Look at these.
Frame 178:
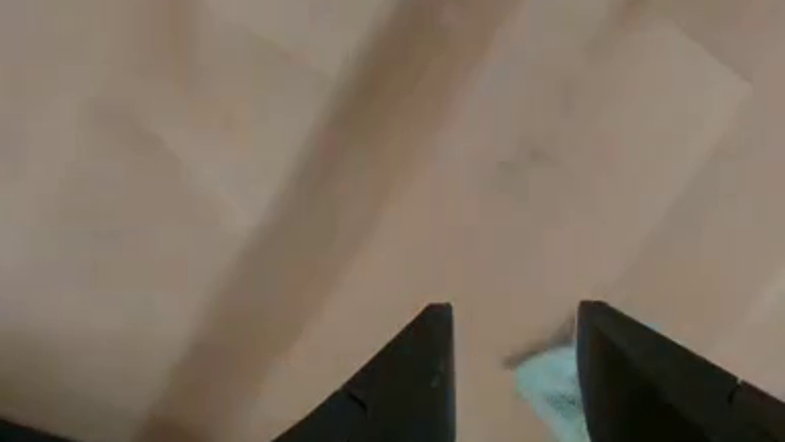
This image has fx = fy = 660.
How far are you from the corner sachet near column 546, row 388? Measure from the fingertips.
3.9 inches.
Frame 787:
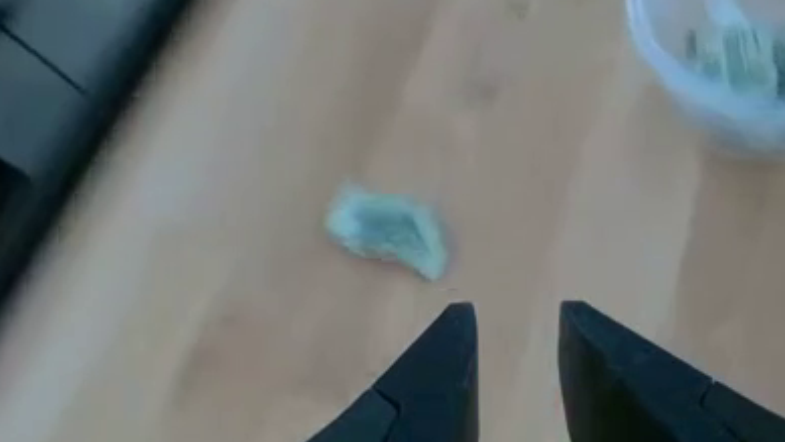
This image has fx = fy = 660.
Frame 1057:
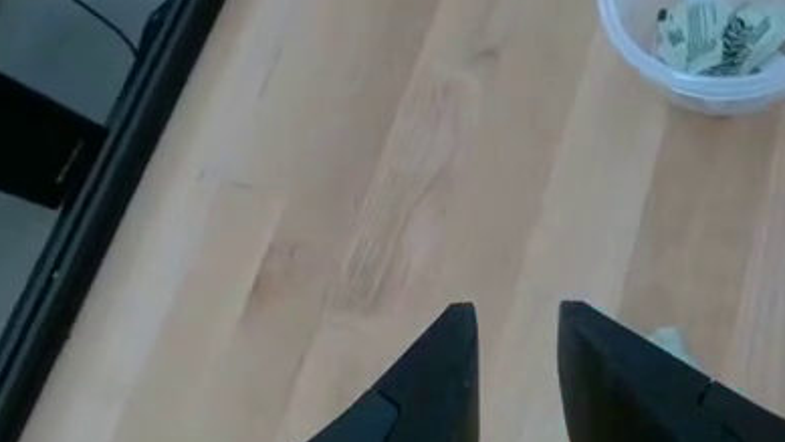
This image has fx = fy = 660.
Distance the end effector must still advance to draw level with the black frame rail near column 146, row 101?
12.2 inches.
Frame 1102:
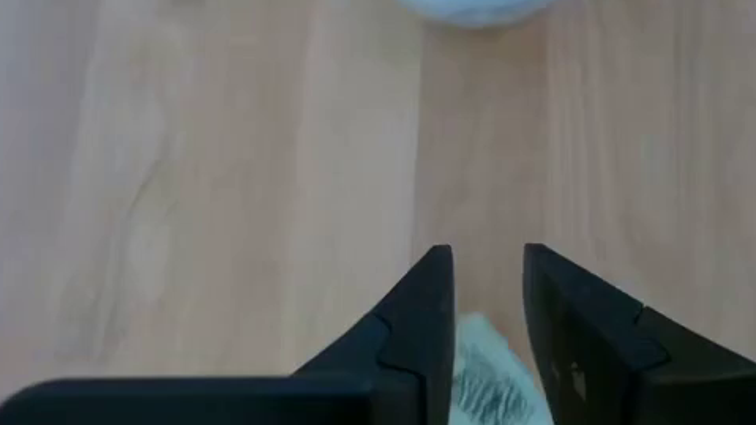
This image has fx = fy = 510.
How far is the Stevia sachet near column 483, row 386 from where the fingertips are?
3.1 inches.
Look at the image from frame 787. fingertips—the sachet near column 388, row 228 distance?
6.7 inches.
